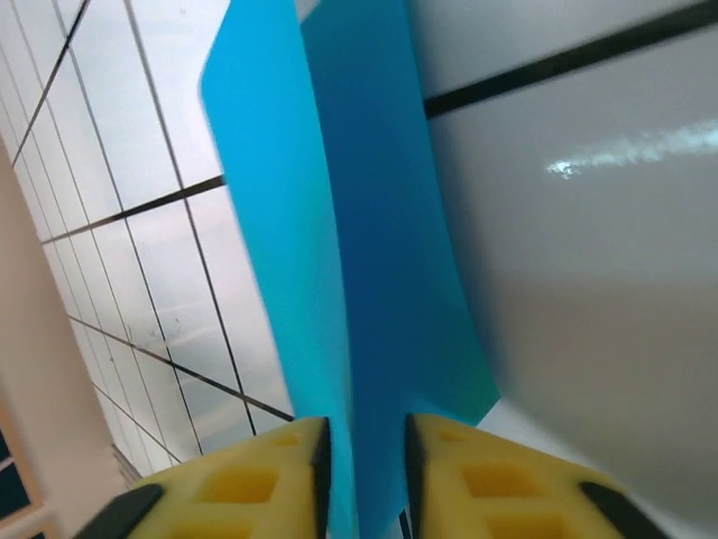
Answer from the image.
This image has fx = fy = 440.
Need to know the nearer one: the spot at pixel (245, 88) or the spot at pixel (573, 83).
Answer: Should be the spot at pixel (573, 83).
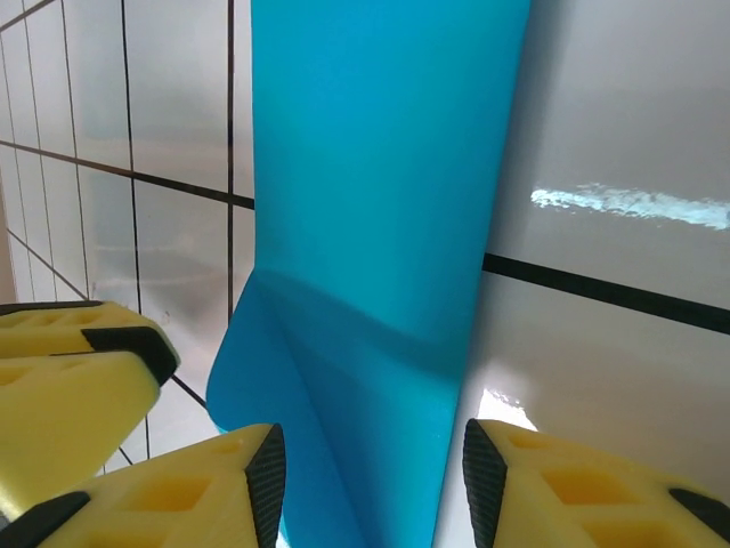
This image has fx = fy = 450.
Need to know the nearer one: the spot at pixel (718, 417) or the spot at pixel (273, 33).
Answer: Should be the spot at pixel (718, 417).
